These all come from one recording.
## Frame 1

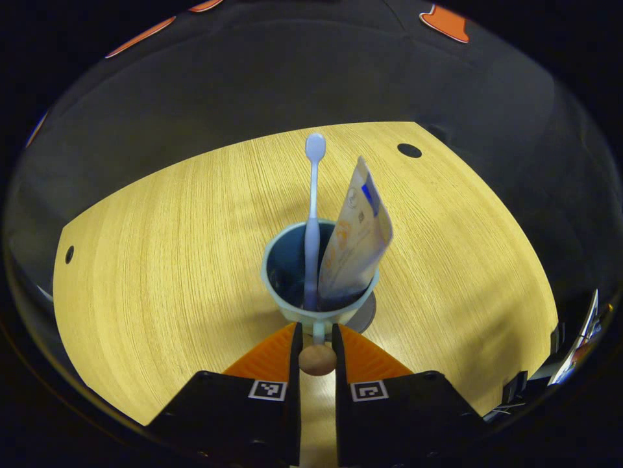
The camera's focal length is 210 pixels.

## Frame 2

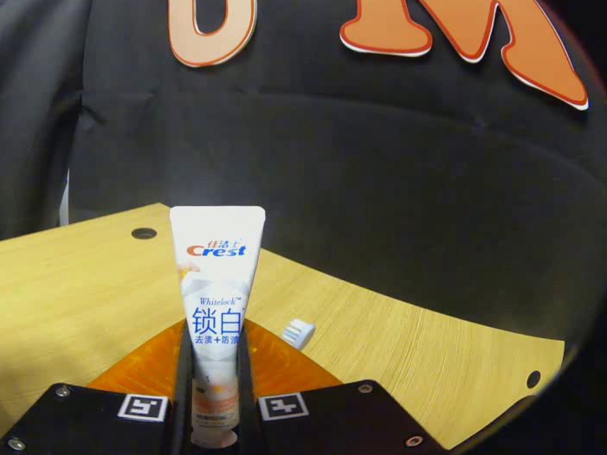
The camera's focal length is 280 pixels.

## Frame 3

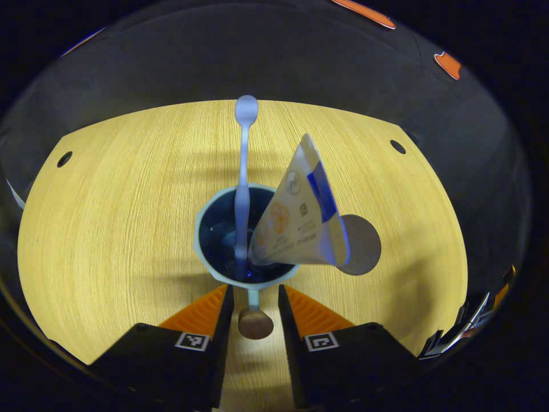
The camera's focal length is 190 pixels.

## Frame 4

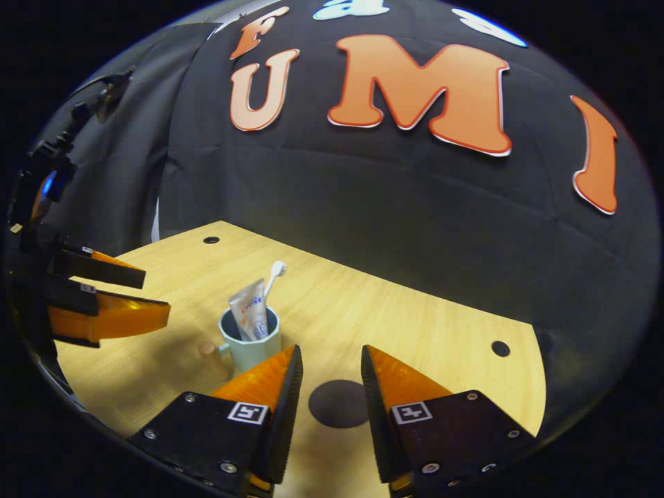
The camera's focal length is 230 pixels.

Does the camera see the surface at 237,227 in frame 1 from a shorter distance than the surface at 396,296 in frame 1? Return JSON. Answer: {"value": false}
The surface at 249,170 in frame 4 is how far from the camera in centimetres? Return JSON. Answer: {"value_cm": 53.3}
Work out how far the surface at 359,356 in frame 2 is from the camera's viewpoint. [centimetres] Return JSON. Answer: {"value_cm": 28.4}
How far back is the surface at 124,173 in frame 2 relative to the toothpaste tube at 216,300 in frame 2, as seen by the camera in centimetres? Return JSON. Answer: {"value_cm": 46.2}
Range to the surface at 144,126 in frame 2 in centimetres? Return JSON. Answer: {"value_cm": 50.5}
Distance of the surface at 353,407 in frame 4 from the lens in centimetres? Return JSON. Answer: {"value_cm": 20.5}
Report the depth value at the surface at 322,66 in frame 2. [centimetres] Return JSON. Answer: {"value_cm": 28.7}
